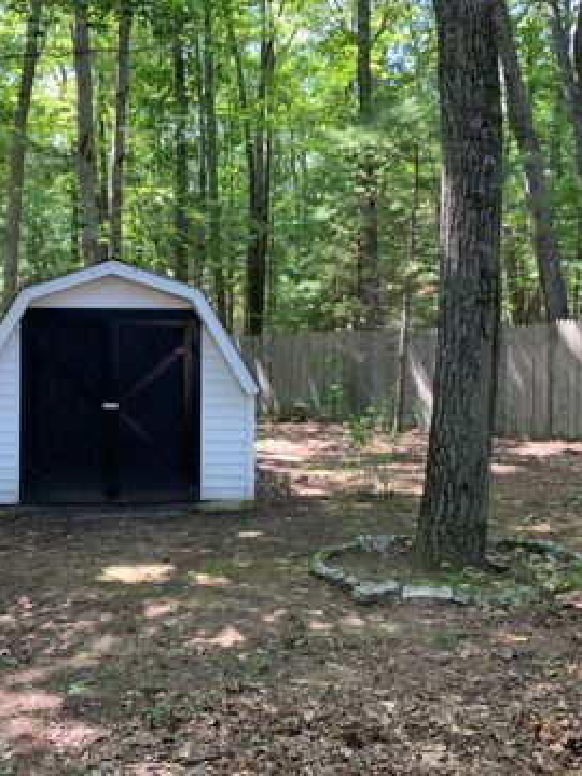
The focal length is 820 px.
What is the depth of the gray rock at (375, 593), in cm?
526.6
